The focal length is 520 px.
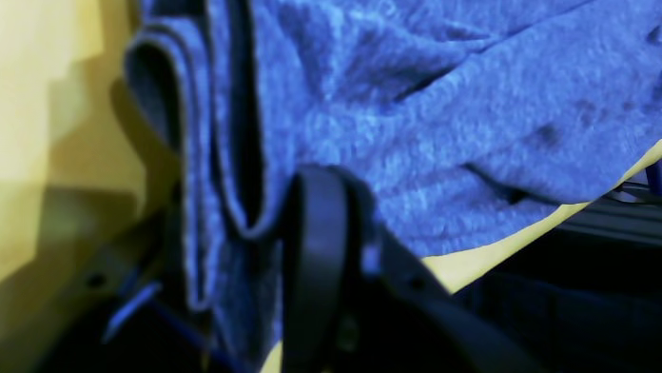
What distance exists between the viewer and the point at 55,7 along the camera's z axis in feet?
0.320

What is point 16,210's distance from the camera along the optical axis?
0.098 metres

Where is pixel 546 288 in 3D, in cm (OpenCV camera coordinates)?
(38.8, 18.9, 98.1)

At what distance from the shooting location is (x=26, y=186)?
0.322 feet

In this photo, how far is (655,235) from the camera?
92.2 centimetres

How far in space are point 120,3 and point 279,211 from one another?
2.11 inches

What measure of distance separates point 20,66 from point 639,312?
3.210 feet

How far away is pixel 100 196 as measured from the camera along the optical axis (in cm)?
11.0

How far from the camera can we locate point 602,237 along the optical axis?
3.185ft

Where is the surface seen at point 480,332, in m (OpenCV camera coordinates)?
(0.021, 0.021, 0.076)

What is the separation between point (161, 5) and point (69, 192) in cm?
4.3

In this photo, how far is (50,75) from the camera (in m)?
0.099

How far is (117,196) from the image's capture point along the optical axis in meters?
0.113

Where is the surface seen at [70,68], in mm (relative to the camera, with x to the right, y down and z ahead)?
(-53, -24, 101)

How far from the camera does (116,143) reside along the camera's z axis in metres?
0.111

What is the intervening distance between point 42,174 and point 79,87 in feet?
0.064
